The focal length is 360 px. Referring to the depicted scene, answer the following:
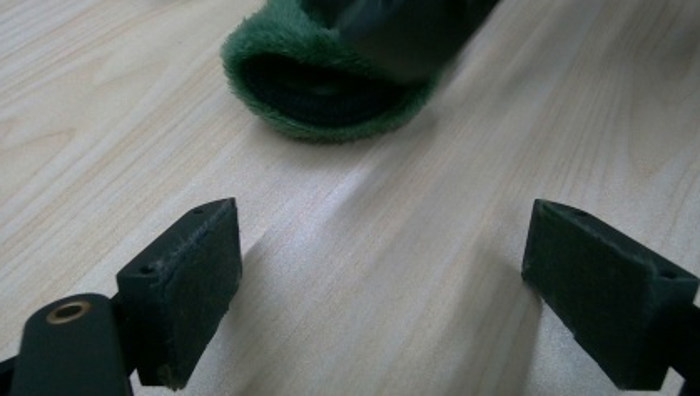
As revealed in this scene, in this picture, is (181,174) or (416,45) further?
(181,174)

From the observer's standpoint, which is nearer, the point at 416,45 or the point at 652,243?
the point at 416,45

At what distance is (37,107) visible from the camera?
0.132 meters

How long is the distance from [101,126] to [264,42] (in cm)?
7.2

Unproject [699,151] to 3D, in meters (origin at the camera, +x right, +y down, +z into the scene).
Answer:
(0.119, -0.016, 0.123)

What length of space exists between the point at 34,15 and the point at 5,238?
107mm

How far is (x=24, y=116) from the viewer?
0.428 ft

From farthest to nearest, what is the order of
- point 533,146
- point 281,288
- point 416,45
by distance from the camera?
point 533,146, point 281,288, point 416,45

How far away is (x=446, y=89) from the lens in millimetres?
136

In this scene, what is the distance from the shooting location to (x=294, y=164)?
12.1 centimetres

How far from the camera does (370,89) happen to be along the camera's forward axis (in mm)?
119

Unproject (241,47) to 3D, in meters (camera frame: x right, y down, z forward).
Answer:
(-0.031, -0.043, 0.104)

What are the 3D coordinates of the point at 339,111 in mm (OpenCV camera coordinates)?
(-3, -28, 117)

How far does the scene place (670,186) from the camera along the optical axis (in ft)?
0.382

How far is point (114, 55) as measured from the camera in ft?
0.475

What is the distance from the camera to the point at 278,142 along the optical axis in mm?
125

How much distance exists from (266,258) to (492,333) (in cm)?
6.6

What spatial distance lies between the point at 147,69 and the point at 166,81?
0.011m

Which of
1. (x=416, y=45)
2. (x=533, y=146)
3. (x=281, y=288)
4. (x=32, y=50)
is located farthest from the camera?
(x=32, y=50)

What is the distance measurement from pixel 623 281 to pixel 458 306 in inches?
1.66

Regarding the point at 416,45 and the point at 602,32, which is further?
the point at 602,32

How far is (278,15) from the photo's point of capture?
10.3 centimetres

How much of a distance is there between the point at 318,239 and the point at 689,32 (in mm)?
177
